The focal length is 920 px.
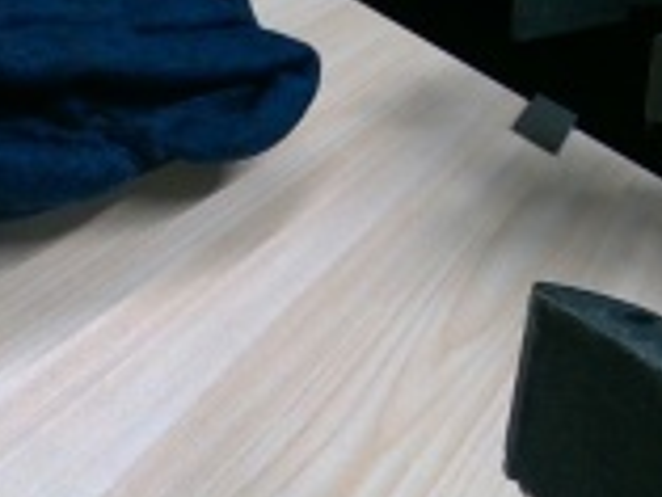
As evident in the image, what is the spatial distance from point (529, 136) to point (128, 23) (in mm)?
199

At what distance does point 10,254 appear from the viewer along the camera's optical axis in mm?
213

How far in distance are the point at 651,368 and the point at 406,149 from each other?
0.27 metres

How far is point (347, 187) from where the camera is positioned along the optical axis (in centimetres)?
30.9

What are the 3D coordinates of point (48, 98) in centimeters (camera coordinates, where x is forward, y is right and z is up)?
(20.4, -6.5, 3.5)

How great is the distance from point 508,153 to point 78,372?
0.760ft

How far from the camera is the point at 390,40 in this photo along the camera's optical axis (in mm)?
426

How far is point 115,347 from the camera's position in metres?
0.21

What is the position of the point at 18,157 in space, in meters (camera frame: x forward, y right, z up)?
(0.179, -0.063, 0.019)

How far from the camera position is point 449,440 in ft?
0.78

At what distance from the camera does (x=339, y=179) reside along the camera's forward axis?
1.021 feet

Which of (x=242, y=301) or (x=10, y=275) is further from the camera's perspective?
(x=242, y=301)

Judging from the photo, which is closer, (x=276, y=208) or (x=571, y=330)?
(x=571, y=330)

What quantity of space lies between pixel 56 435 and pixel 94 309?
0.04 m

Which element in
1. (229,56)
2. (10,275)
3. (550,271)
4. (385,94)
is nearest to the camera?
(10,275)

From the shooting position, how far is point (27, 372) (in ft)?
0.62

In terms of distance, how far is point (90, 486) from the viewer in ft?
0.58

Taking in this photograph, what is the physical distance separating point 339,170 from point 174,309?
107 millimetres

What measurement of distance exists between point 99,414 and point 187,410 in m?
0.02

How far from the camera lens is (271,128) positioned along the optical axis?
0.26m

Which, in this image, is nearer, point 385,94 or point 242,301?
point 242,301

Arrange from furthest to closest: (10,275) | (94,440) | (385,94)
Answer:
(385,94), (10,275), (94,440)

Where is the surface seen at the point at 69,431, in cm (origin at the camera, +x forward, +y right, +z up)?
(18.3, -5.4, -3.8)
